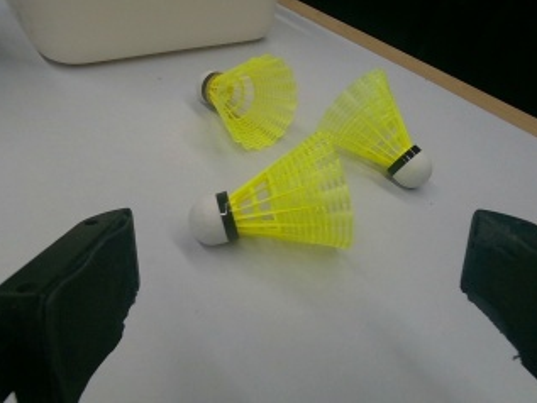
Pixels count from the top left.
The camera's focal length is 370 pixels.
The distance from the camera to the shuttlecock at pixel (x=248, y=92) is 0.27 meters.
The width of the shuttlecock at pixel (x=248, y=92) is 0.06 meters.
